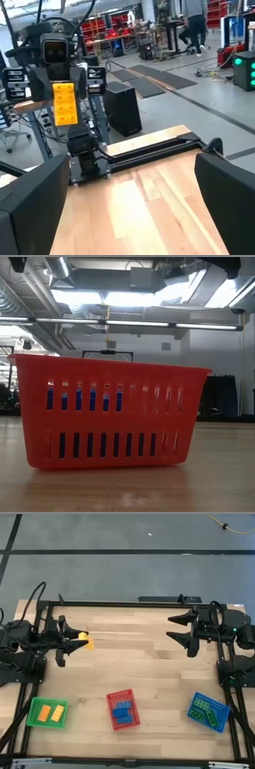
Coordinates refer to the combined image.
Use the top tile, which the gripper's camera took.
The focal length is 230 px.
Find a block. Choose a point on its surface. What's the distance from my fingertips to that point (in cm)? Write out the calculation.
Where the fingertips would meet: at (134, 164), depth: about 10.9 cm
Block: at (64, 103), depth: about 36.7 cm
Forward = object depth - fingertip depth = 36.7 - 10.9 = 25.8 cm
Right of the fingertips: about -8.7 cm
Down from the fingertips: about -5.4 cm
Straight-line distance = sqrt(forward^2 + right^2 + down^2) = sqrt(25.8^2 + (-8.7)^2 + (-5.4)^2) = 27.8 cm
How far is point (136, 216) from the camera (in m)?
0.552
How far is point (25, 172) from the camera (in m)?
0.698
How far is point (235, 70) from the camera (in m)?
3.550
